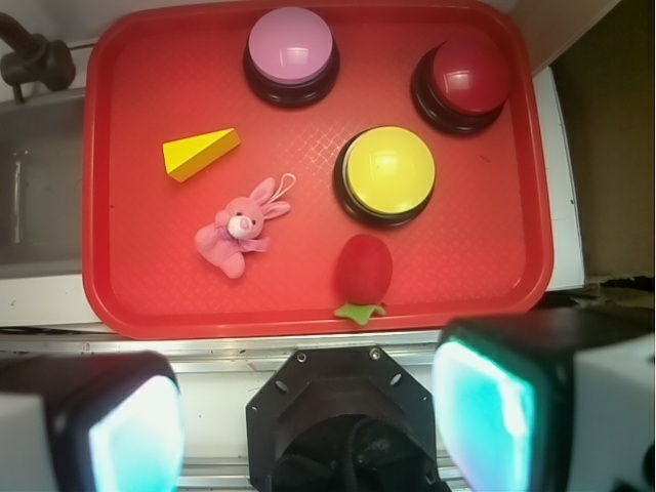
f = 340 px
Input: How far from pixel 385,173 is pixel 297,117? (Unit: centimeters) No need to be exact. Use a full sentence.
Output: Measured in 3D, the distance from pixel 297,117 to pixel 385,173 is 10 cm.
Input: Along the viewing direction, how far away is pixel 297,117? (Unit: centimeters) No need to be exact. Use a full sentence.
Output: The range from the camera to pixel 297,117 is 30 cm.
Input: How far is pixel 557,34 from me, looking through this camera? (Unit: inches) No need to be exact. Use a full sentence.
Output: Pixel 557,34 lies at roughly 11 in from the camera.
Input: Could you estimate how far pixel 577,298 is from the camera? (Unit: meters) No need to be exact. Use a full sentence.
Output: Measured from the camera, pixel 577,298 is 0.30 m away.
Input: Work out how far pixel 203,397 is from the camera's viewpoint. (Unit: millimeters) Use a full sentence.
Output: From the viewpoint of this photo, pixel 203,397 is 281 mm away.
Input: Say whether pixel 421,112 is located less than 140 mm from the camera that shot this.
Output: no
